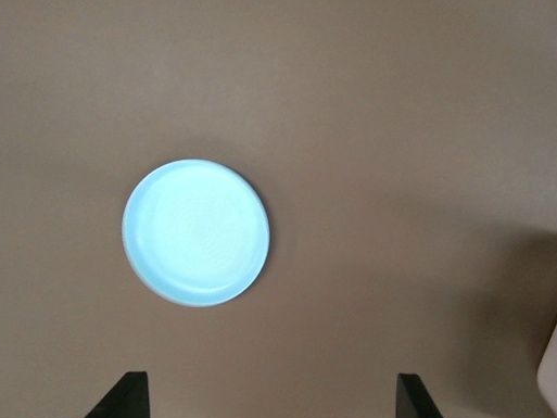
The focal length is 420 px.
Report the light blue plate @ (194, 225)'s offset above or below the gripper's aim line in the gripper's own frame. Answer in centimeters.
4.6 cm up.
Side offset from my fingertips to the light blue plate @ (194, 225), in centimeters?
12.3 cm to the left.
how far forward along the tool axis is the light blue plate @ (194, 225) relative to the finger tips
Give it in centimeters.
37.7 cm.
